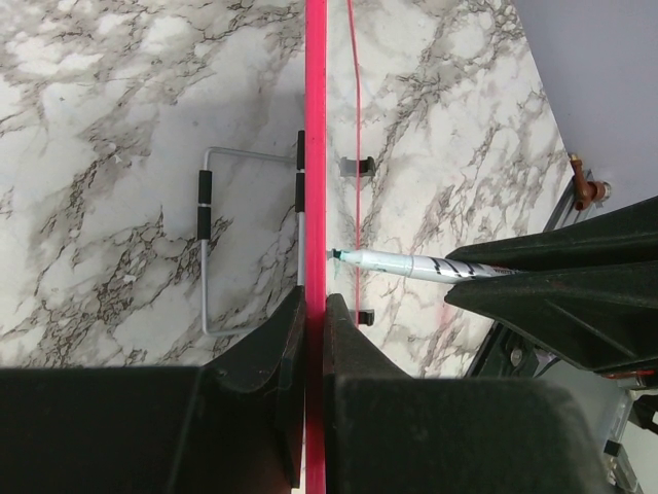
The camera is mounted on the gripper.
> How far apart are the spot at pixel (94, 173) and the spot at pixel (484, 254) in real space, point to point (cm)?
26.1
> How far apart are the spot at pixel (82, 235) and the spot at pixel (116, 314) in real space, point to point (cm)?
6.1
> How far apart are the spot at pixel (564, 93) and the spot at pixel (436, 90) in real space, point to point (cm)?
32.6
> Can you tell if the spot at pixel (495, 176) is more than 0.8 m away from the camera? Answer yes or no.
No.
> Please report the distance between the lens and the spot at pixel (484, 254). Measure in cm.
16.3
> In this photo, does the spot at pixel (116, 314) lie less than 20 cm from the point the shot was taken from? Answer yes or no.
No.
